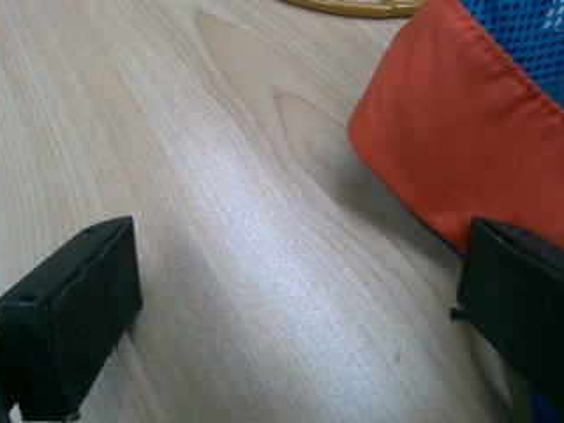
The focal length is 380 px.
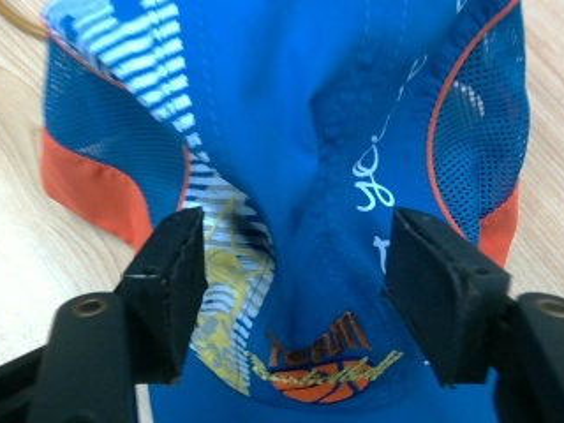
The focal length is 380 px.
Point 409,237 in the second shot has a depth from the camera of 3.3 inches.
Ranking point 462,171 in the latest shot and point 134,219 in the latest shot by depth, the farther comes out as point 134,219 in the latest shot.
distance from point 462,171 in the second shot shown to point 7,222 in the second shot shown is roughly 8.0 inches
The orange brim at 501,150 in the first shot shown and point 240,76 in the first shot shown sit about 3.5 inches from each other.
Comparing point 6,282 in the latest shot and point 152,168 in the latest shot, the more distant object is point 6,282 in the latest shot.
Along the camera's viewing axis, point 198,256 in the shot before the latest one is 4.1 inches out.
